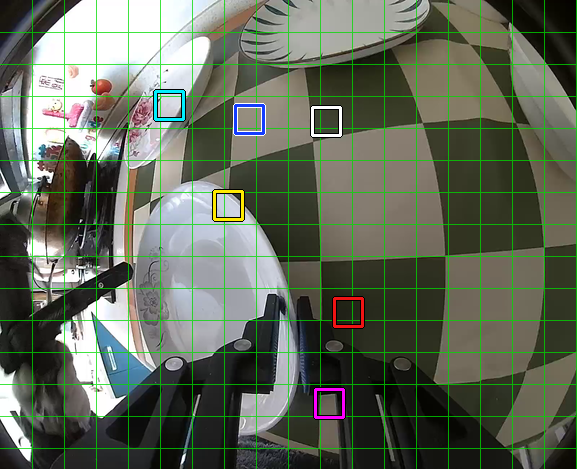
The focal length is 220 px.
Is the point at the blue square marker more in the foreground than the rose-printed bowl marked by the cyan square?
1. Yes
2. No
1
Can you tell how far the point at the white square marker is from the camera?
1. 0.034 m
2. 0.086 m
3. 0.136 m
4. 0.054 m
3
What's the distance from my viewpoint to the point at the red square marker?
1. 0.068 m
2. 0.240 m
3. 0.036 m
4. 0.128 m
4
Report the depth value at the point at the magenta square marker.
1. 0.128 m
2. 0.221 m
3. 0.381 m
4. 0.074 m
1
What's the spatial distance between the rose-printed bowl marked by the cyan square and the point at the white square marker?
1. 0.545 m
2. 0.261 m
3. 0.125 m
2
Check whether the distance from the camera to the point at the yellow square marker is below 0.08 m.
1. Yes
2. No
2
